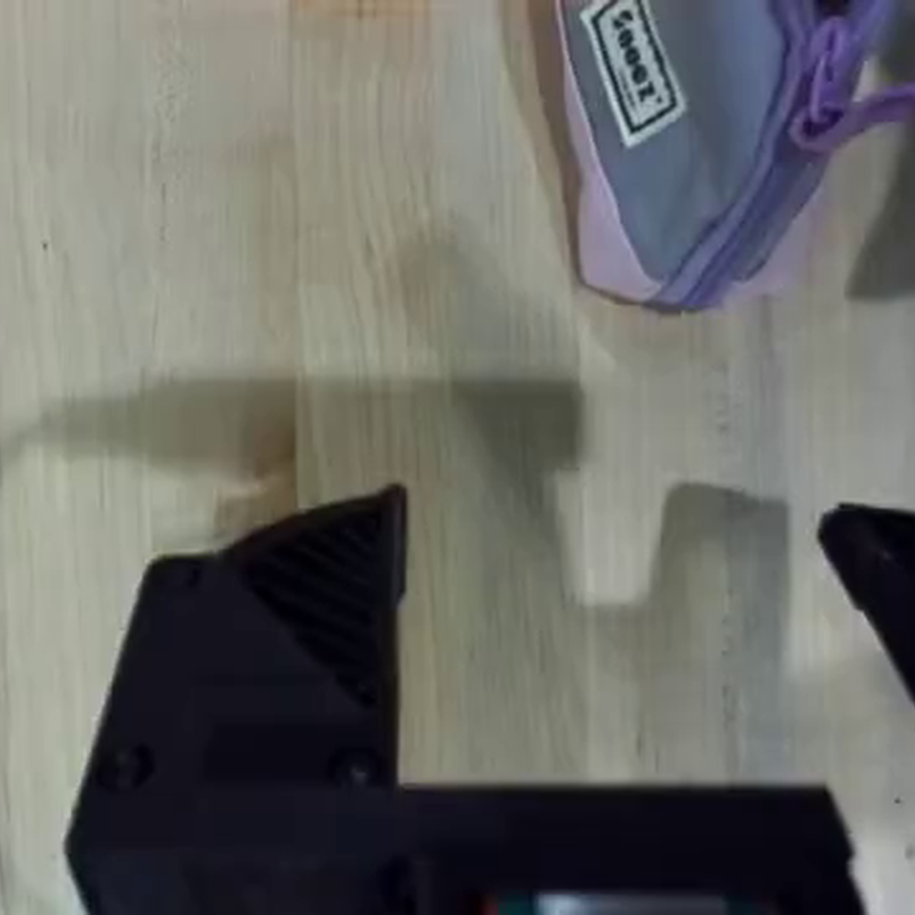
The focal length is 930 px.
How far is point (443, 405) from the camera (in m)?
0.30
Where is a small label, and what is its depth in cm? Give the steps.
Position in the image: (639, 80)
Endpoints: (603, 78), (665, 56)
Apparent span = sqrt((665 - 603)^2 + (78 - 56)^2) = 66 px
Real span: about 1.8 cm
Depth = focal length * real span / apparent span = 930 * 1.8 / 66 = 25.4 cm
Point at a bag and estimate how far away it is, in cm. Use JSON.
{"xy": [718, 110], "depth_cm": 23.4}
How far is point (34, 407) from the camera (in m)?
0.29
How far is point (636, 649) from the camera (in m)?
0.30
